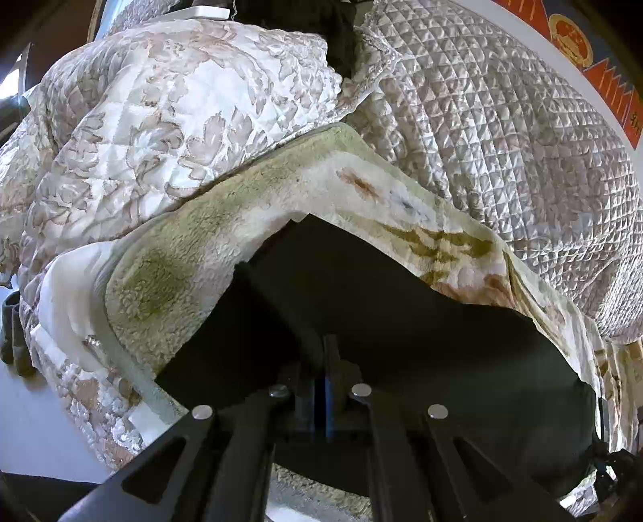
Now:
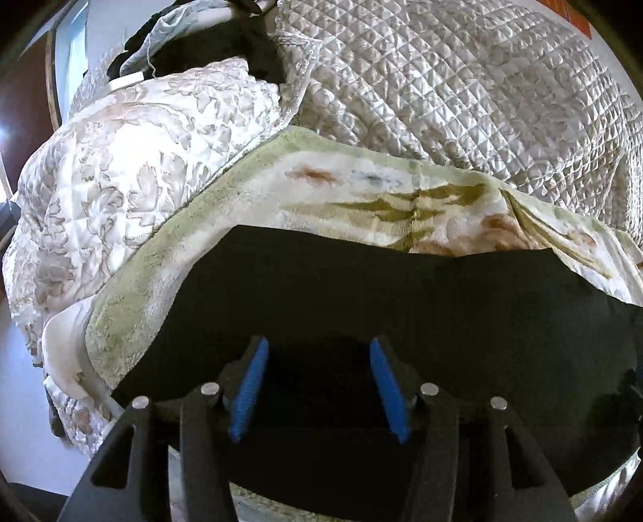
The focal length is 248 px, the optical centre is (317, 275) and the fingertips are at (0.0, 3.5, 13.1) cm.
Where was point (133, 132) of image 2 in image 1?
[216, 73]
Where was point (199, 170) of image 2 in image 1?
[260, 138]
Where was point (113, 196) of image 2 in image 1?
[171, 134]
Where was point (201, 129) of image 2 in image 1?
[275, 98]
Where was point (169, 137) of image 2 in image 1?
[247, 93]
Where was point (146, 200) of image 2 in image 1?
[205, 152]
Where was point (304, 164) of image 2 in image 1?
[352, 169]
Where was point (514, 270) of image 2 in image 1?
[503, 328]
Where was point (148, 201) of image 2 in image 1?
[206, 154]
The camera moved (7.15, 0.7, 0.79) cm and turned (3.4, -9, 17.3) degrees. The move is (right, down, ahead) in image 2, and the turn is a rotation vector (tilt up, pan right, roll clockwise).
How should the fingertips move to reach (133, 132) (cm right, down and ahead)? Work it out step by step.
Match in image 1: (216, 73)
Lens distortion: too large to triangulate
Depth ≈ 15.9 cm
Right of the camera ≈ -17.9 cm
Down from the camera ≈ -13.9 cm
Offset = (right, down, depth) − fingertips = (-17.9, -13.9, 15.9) − (0.0, 3.5, 13.1) = (-17.9, -17.4, 2.8) cm
Would the fingertips close on that exact spot? no
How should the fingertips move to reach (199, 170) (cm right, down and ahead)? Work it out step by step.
Match in image 1: (260, 138)
Lens distortion: too large to triangulate
Depth ≈ 24.1 cm
Right of the camera ≈ -13.5 cm
Down from the camera ≈ -12.0 cm
Offset = (right, down, depth) − fingertips = (-13.5, -12.0, 24.1) − (0.0, 3.5, 13.1) = (-13.5, -15.5, 11.0) cm
Would the fingertips close on that exact spot? no
